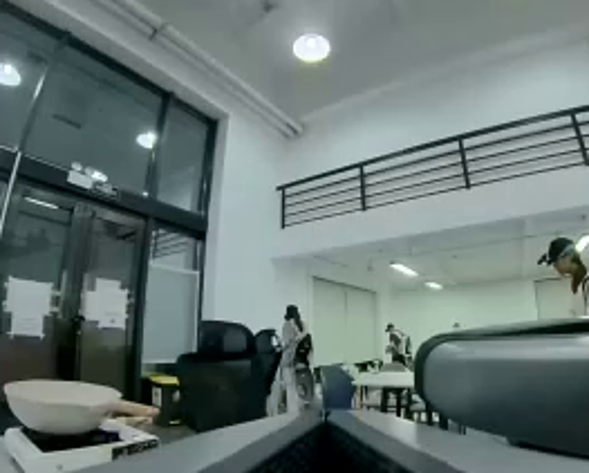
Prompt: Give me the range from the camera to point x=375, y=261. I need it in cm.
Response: Somewhere near 517.6 centimeters.

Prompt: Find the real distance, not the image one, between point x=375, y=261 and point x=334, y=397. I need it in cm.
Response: Approximately 300.4 centimeters.

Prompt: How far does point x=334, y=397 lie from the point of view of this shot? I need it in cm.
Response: The depth is 246.4 centimeters.

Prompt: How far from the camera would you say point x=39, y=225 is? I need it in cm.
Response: Close to 290.7 centimeters.

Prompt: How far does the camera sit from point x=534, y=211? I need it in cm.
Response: Estimated at 325.4 centimeters.

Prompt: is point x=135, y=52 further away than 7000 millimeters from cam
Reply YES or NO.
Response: NO.

